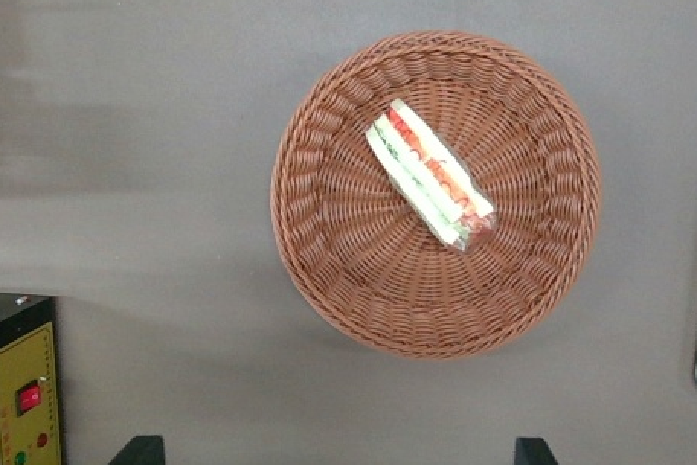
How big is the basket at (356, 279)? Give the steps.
Actual size ≈ 29.2 cm
Edges: (270, 195), (600, 195)
Size in the image = 600 − 270 = 330 px
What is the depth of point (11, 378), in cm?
53.2
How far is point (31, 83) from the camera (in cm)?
56.6
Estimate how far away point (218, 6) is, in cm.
54.9
